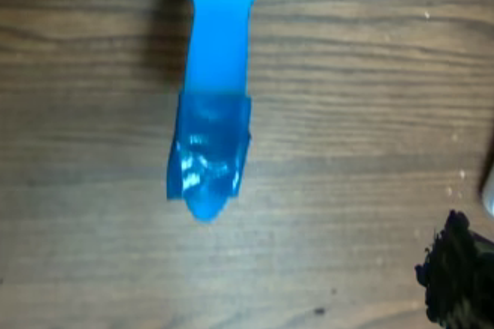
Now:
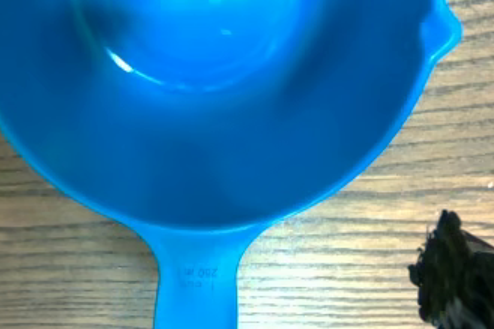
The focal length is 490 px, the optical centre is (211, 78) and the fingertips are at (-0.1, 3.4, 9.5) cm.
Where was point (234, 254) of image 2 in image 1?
out of view
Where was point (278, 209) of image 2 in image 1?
out of view
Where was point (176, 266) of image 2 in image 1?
[208, 2]
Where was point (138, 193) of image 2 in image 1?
out of view
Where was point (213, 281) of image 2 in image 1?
[234, 15]
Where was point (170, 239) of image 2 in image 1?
out of view
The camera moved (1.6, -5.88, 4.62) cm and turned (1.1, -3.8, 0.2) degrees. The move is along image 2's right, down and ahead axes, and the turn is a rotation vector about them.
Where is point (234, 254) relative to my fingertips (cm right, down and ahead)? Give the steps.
Match in image 1: out of view, so can't triangulate
Depth by eye ≈ 10.2 cm
Right of the camera = (x - centre x) * depth / focal length = (234 - 211) * 10.2 / 490 = 0.5 cm
Down from the camera = (y - centre y) * depth / focal length = (254 - 78) * 10.2 / 490 = 3.7 cm
Offset = (right, down, depth) - fingertips = (0.5, 3.7, 10.2) - (-0.1, 3.4, 9.5) = (0.6, 0.3, 0.7) cm
Would the fingertips close on that exact spot? yes
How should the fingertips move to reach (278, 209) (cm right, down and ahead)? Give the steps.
Match in image 1: out of view, so can't triangulate
Depth by eye ≈ 10.0 cm
Right of the camera = (x - centre x) * depth / focal length = (278 - 211) * 10.0 / 490 = 1.4 cm
Down from the camera = (y - centre y) * depth / focal length = (209 - 78) * 10.0 / 490 = 2.7 cm
Offset = (right, down, depth) - fingertips = (1.4, 2.7, 10.0) - (-0.1, 3.4, 9.5) = (1.5, -0.7, 0.5) cm
Would the fingertips close on that exact spot? maybe
